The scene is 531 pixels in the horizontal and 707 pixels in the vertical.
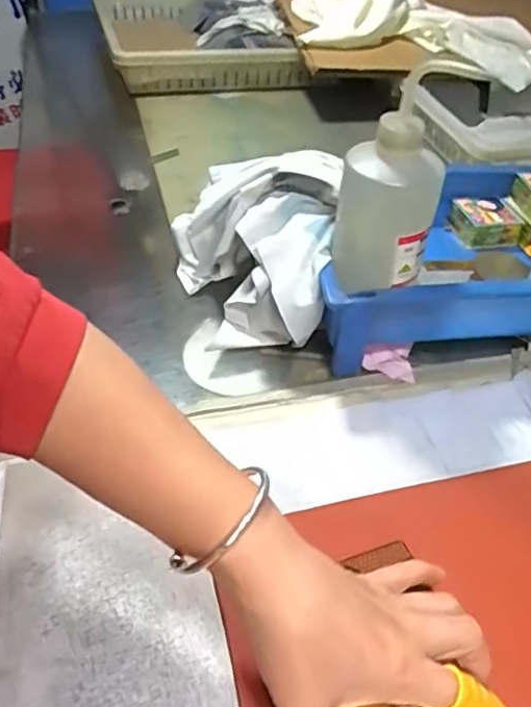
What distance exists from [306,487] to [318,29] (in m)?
0.72

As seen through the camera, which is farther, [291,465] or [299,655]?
[291,465]

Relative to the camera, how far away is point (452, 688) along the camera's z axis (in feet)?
0.92

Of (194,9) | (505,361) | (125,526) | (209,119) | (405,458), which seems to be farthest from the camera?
(194,9)

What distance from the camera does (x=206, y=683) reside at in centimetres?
32.7

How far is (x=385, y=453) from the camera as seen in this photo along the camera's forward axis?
0.44 meters

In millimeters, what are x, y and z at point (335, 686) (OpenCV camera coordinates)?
(30, 142, 261)

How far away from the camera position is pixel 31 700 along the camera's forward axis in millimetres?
318

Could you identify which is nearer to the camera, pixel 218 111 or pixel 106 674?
pixel 106 674

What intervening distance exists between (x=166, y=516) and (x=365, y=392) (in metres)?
0.25

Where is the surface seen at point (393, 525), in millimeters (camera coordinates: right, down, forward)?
(84, 112, 396)

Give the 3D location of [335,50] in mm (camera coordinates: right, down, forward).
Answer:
(102, -439, 862)

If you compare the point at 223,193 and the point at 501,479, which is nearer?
the point at 501,479

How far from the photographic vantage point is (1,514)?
15.49 inches

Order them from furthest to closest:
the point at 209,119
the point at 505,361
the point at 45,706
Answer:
the point at 209,119 > the point at 505,361 > the point at 45,706

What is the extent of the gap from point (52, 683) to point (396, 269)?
33.4 centimetres

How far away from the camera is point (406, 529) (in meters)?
0.39

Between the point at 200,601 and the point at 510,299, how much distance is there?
1.059 feet

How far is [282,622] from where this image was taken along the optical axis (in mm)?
260

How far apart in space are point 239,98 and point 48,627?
34.04 inches

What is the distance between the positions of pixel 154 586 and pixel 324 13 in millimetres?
817

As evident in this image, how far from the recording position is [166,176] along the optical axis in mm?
800

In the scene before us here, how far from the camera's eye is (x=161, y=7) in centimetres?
119.9
